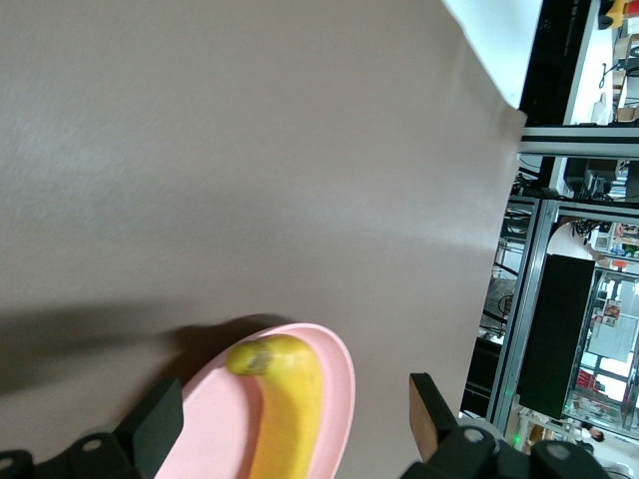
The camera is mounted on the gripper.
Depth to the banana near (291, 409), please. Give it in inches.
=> Approximately 9.2 inches
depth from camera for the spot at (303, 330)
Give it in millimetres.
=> Approximately 268 millimetres
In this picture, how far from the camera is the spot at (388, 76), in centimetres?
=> Approximately 32.9 centimetres
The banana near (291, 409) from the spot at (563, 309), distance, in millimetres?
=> Approximately 1263 millimetres
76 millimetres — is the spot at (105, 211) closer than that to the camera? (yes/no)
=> No
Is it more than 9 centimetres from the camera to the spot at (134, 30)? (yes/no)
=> Yes
